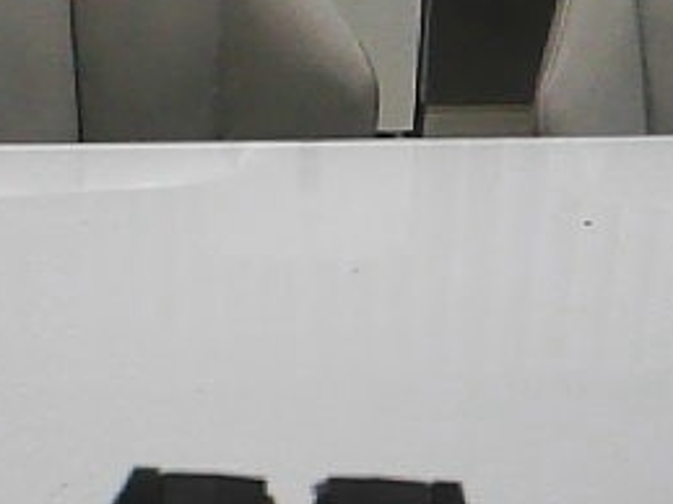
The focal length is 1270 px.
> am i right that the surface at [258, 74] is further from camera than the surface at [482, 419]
Yes.
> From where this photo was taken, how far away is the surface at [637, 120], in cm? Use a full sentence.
Looking through the camera, the surface at [637, 120] is about 110.7cm away.
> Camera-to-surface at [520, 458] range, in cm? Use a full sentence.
From the viewpoint of this photo, the surface at [520, 458] is 51.0cm away.
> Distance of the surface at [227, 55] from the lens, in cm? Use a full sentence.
The surface at [227, 55] appears at a camera distance of 115.0cm.
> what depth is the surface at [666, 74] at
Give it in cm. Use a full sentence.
Relative to the camera, the surface at [666, 74] sits at a depth of 112.3cm.
